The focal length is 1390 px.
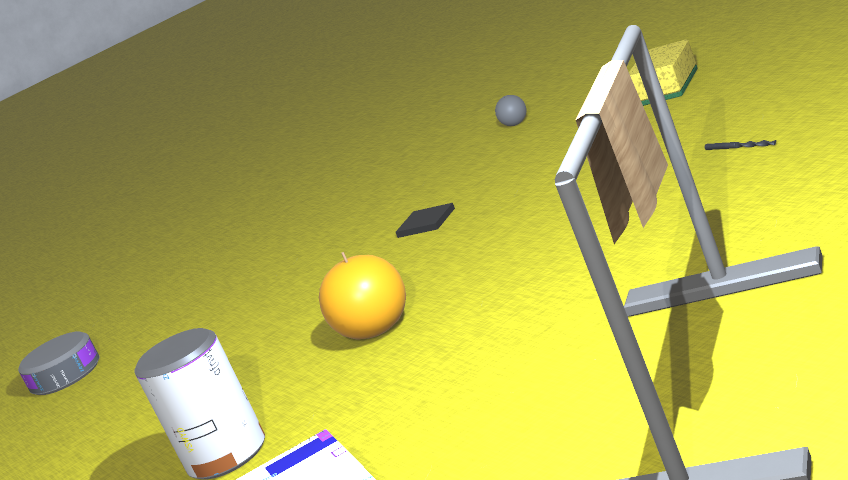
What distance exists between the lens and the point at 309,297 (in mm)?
1485

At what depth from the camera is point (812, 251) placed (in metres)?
1.093

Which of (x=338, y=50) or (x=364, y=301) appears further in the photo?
(x=338, y=50)

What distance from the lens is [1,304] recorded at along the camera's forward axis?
1953mm

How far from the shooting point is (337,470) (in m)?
0.953

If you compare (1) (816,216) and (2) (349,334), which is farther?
(2) (349,334)

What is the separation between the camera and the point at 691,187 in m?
1.087

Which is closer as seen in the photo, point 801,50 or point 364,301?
point 364,301

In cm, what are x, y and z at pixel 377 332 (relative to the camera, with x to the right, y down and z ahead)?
(-4.3, 8.6, 129.4)

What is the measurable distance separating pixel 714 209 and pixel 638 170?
37.9 centimetres

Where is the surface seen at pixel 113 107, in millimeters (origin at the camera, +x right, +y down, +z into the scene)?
(-702, -299, 3135)

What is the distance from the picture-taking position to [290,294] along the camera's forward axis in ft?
4.979

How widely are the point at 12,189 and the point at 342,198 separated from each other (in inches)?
45.98

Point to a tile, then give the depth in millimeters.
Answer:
[425,220], 1543 millimeters

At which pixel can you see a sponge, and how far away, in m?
(669, 70), 1.605 m

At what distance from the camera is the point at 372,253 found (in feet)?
5.037

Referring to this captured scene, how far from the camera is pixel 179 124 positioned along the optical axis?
2649 millimetres

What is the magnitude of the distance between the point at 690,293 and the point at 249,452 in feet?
1.280

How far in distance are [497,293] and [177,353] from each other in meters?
0.312
